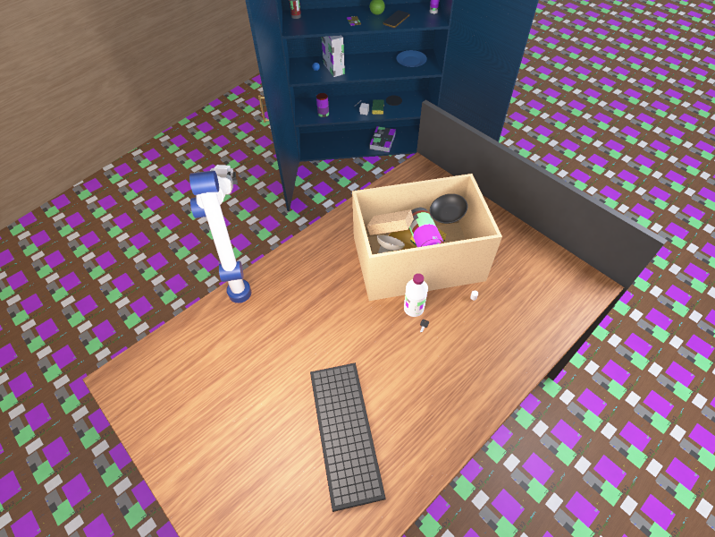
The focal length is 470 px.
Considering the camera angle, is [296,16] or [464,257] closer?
[464,257]

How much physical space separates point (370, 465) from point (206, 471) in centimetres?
41.1

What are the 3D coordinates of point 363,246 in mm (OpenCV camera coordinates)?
(17, -64, 1383)

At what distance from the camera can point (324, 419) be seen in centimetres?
123.9

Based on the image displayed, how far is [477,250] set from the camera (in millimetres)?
1355

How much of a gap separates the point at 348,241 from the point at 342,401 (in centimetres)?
56.3

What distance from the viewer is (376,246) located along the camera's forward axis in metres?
1.588

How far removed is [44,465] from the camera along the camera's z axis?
190.6cm

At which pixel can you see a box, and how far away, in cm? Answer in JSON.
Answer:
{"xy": [391, 222], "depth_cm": 137.1}

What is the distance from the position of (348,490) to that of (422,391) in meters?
0.320

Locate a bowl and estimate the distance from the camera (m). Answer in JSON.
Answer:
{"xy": [449, 208], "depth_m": 1.465}

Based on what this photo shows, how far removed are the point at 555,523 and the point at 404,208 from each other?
1302 mm

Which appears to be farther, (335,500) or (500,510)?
(500,510)

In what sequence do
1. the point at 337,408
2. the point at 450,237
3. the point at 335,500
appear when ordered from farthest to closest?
the point at 450,237, the point at 337,408, the point at 335,500

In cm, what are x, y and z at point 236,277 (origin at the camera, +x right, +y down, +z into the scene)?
(-35.1, 2.5, 137.2)

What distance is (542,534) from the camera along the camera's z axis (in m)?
1.737

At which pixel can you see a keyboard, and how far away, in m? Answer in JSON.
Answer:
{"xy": [346, 438], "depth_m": 1.210}

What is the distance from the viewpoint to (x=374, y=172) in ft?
9.437

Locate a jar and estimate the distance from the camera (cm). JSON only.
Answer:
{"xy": [424, 228], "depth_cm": 137.8}

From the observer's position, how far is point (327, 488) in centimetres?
115.4

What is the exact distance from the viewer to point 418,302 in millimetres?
1367
